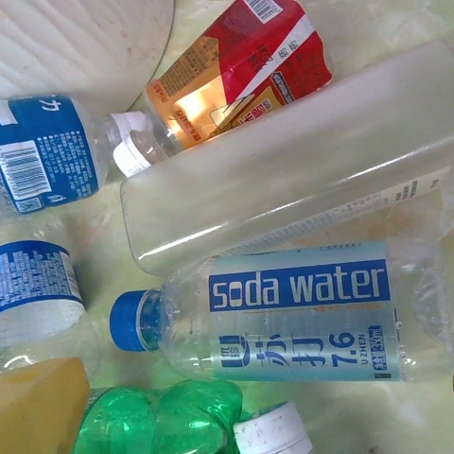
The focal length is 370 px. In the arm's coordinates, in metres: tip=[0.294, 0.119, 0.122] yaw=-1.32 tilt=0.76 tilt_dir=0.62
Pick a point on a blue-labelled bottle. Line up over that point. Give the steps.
Blue-labelled bottle: at (357, 311)
Spot straight below the gripper: (315, 356)
Error right in the image ≈ 0.017 m
Error up in the image ≈ 0.015 m
Image right, in the arm's axes = (cos(yaw), sin(yaw)) = (cos(-1.32), sin(-1.32)) = (0.248, -0.969)
Image up, in the arm's axes = (-sin(yaw), cos(yaw)) = (0.969, 0.248)
Move = error right × image right + error up × image up = 0.017 × (0.248, -0.969) + 0.015 × (0.969, 0.248) = (0.019, -0.013) m
Goal = tip + move = (0.294, 0.119) + (0.019, -0.013) = (0.313, 0.106) m
Distance to move = √(0.019² + (-0.013)²) = 0.023 m
Lined up before moving (within 0.02 m)? 0.023 ≥ 0.02, so no
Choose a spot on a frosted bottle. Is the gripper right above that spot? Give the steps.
Frosted bottle: at (376, 139)
Spot straight below the gripper: (315, 356)
Error right in the image ≈ 0.031 m
Error up in the image ≈ 0.086 m
Image right, in the arm's axes = (cos(yaw), sin(yaw)) = (cos(-1.32), sin(-1.32)) = (0.248, -0.969)
Image up, in the arm's axes = (-sin(yaw), cos(yaw)) = (0.969, 0.248)
Move = error right × image right + error up × image up = 0.031 × (0.248, -0.969) + 0.086 × (0.969, 0.248) = (0.091, -0.009) m
Goal = tip + move = (0.294, 0.119) + (0.091, -0.009) = (0.385, 0.110) m
Distance to move = √(0.091² + (-0.009)²) = 0.091 m
Lined up (within 0.02 m)? 0.091 ≥ 0.02, so no
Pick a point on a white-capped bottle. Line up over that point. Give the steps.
White-capped bottle: at (29, 317)
Spot straight below the gripper: (315, 356)
Error right in the image ≈ -0.154 m
Error up in the image ≈ 0.019 m
Image right, in the arm's axes = (cos(yaw), sin(yaw)) = (cos(-1.32), sin(-1.32)) = (0.248, -0.969)
Image up, in the arm's axes = (-sin(yaw), cos(yaw)) = (0.969, 0.248)
Move = error right × image right + error up × image up = -0.154 × (0.248, -0.969) + 0.019 × (0.969, 0.248) = (-0.020, 0.154) m
Goal = tip + move = (0.294, 0.119) + (-0.020, 0.154) = (0.274, 0.273) m
Distance to move = √((-0.020)² + 0.154²) = 0.155 m
Lined up before moving (within 0.02 m)? 0.155 ≥ 0.02, so no
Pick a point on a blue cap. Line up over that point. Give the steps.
Blue cap: at (134, 314)
Spot straight below the gripper: (315, 356)
Error right in the image ≈ -0.094 m
Error up in the image ≈ 0.019 m
Image right, in the arm's axes = (cos(yaw), sin(yaw)) = (cos(-1.32), sin(-1.32)) = (0.248, -0.969)
Image up, in the arm's axes = (-sin(yaw), cos(yaw)) = (0.969, 0.248)
Move = error right × image right + error up × image up = -0.094 × (0.248, -0.969) + 0.019 × (0.969, 0.248) = (-0.005, 0.096) m
Goal = tip + move = (0.294, 0.119) + (-0.005, 0.096) = (0.289, 0.215) m
Distance to move = √((-0.005)² + 0.096²) = 0.096 m
Lined up before moving (within 0.02 m)? 0.096 ≥ 0.02, so no
